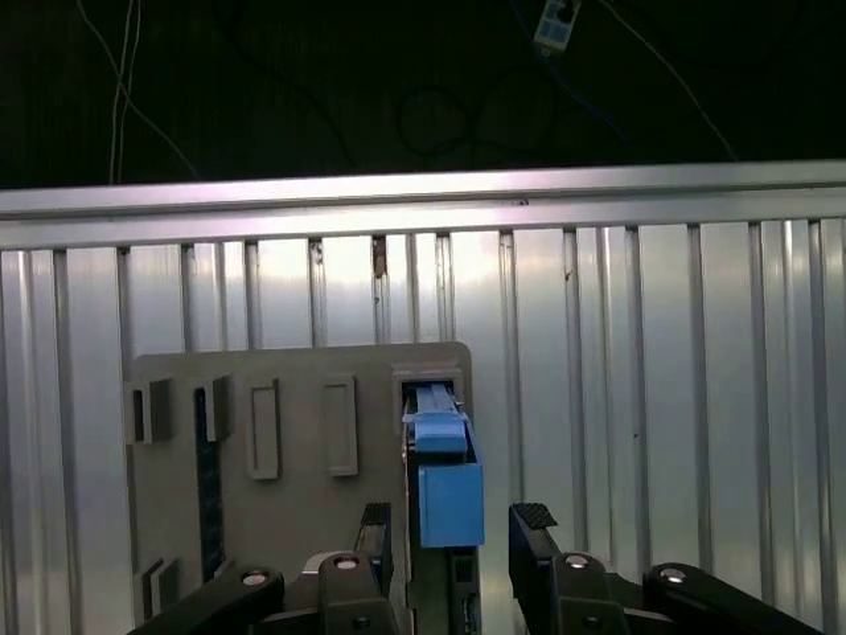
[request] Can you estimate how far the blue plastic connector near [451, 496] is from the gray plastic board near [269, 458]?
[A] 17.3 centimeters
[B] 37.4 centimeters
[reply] [A] 17.3 centimeters
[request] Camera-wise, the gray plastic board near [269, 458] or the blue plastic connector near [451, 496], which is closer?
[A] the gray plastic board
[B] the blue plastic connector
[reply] [B] the blue plastic connector
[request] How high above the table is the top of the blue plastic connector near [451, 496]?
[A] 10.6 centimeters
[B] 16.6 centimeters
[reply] [B] 16.6 centimeters
